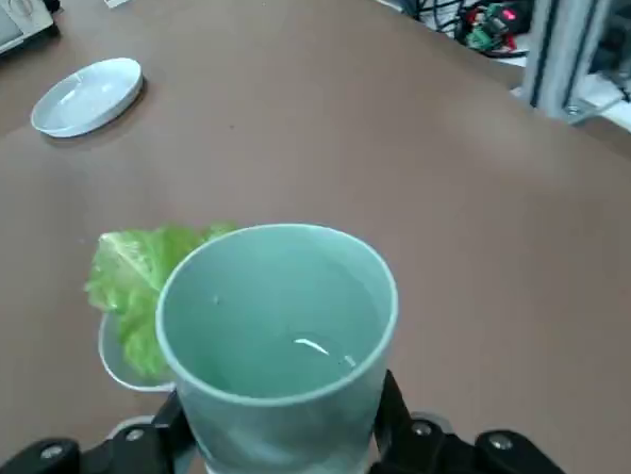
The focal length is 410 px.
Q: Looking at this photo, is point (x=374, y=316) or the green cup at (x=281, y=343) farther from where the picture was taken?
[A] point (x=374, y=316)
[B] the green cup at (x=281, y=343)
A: B
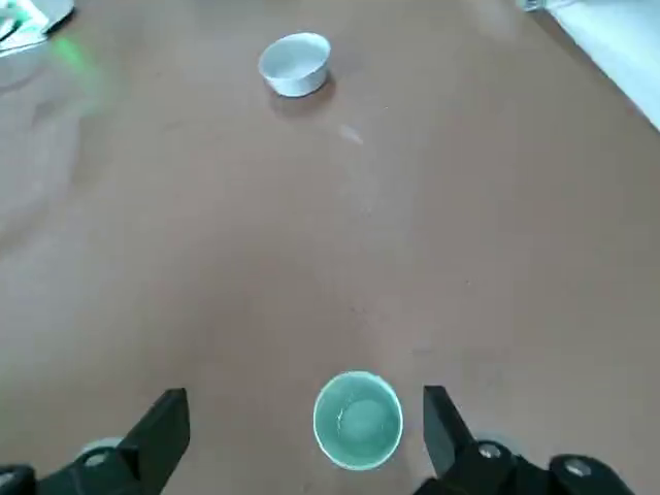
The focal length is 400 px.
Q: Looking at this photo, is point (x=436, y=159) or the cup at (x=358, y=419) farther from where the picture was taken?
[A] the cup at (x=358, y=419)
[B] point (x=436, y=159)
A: B
